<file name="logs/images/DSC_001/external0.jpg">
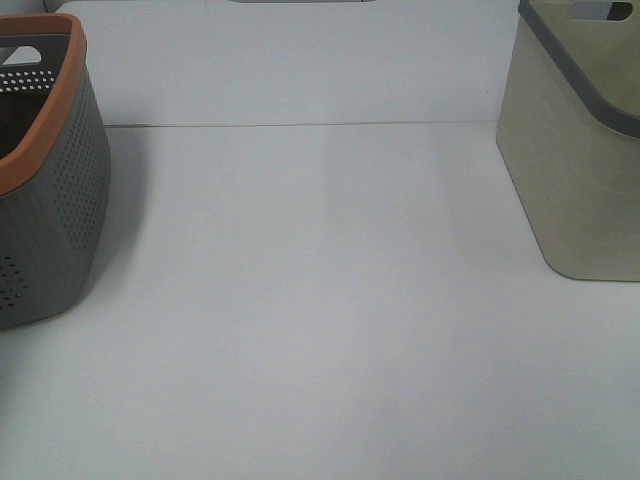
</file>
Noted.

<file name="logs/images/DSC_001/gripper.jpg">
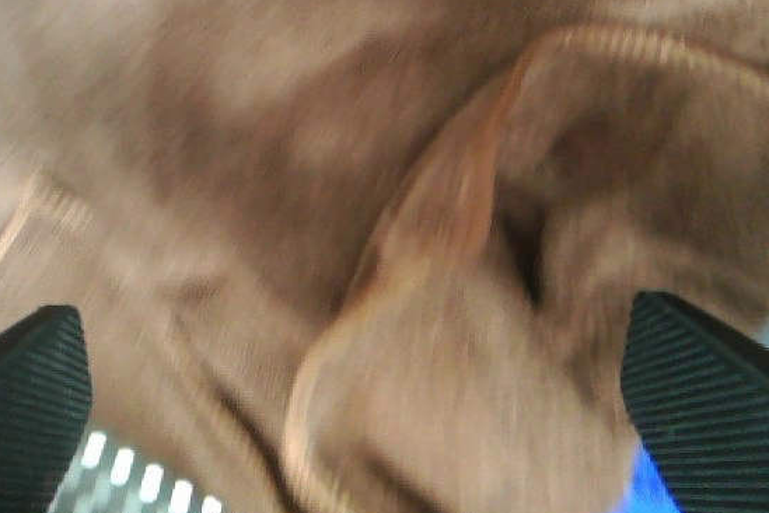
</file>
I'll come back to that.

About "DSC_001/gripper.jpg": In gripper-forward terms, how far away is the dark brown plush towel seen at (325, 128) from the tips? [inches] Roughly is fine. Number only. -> 2
